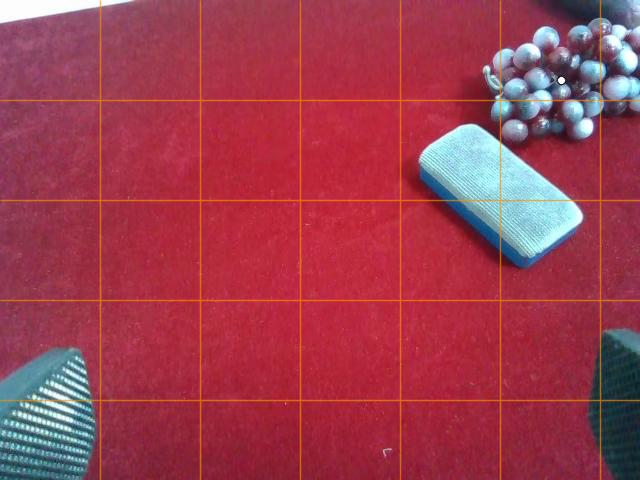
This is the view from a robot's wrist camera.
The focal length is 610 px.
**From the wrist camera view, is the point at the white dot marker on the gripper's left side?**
no

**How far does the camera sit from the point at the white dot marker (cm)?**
about 45.8 centimetres

